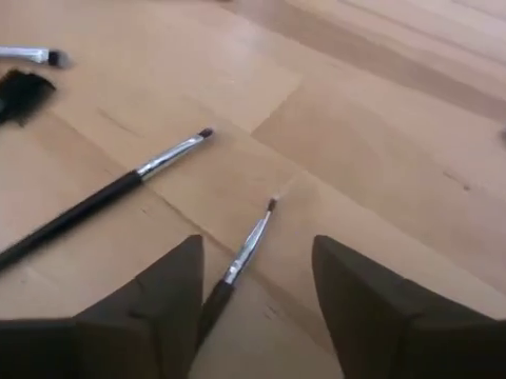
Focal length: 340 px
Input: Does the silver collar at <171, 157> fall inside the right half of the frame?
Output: No
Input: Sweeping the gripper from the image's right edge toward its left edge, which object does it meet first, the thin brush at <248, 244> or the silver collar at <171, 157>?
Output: The thin brush
